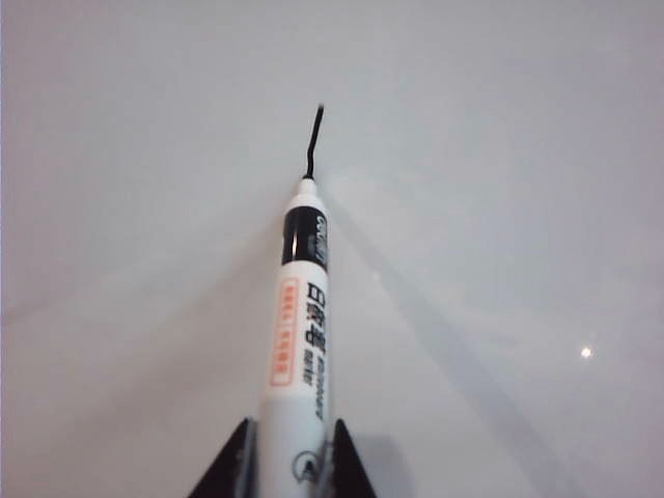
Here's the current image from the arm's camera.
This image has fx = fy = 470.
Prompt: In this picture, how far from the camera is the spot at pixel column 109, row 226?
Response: It's about 23.1 cm away.

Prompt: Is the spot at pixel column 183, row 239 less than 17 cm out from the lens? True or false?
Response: false

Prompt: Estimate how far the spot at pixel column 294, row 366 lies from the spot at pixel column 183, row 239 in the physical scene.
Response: Close to 12.9 cm.

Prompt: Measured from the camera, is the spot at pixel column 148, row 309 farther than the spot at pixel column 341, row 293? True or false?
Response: true

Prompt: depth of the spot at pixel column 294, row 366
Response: Depth: 10.6 cm.

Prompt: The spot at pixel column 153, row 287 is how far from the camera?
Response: Depth: 23.3 cm.

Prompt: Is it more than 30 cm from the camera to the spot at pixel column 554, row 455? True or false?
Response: false

